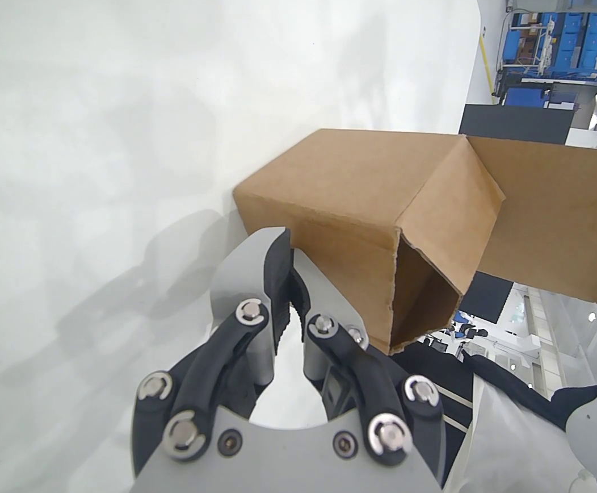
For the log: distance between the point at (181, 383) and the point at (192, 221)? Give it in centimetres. 6.9
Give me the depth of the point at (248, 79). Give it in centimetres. 12.1
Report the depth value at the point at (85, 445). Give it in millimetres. 99
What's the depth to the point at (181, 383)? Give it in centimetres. 6.7
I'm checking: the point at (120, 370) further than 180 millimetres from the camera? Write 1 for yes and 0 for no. 0
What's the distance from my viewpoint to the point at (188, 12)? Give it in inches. 3.7
